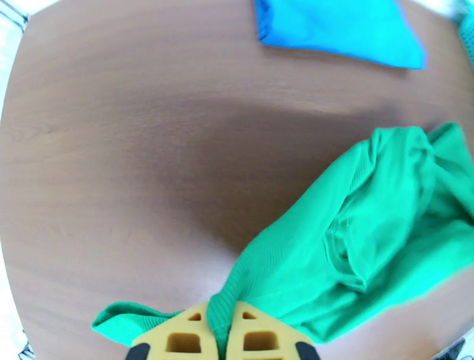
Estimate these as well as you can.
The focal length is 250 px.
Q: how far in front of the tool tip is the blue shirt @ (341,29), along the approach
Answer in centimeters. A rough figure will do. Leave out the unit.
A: 22
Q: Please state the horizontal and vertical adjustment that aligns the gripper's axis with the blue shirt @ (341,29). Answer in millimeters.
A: right 130; up 145
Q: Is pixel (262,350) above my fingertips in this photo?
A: no
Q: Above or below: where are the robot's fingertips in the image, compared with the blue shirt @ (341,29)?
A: below
